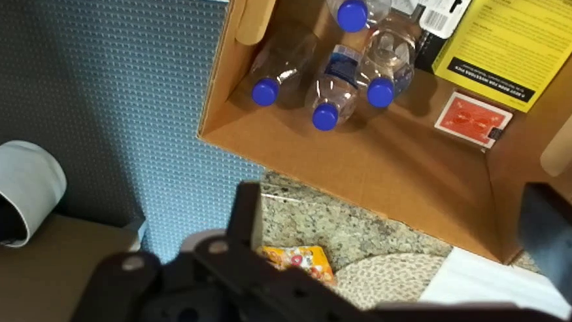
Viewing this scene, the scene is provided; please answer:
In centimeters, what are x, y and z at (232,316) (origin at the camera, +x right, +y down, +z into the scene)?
(-1.3, 3.7, 11.6)

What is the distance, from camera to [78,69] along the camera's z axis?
6.228 feet

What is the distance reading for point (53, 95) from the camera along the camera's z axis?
2003 millimetres

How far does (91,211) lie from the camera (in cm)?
236.0

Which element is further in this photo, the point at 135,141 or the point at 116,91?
the point at 135,141

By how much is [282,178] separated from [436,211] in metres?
0.284

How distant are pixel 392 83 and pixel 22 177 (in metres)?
1.933

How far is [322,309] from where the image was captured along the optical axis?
0.284 ft

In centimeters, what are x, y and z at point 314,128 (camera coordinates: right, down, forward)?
(3.9, -4.3, 63.4)

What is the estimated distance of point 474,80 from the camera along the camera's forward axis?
639 millimetres

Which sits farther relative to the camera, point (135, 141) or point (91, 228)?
point (91, 228)

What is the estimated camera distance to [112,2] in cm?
170.4

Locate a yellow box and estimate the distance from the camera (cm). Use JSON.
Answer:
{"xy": [529, 18], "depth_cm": 58.1}

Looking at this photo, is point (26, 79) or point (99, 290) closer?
point (99, 290)

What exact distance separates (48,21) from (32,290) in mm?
1053

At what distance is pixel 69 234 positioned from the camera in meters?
2.232

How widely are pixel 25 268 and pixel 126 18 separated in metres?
1.136

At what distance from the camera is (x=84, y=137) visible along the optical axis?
6.885 ft
